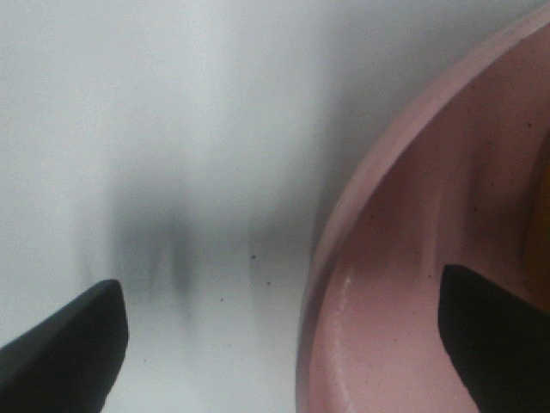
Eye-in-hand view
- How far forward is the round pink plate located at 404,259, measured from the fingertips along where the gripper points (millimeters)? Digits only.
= 13
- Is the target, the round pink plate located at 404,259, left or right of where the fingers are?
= right
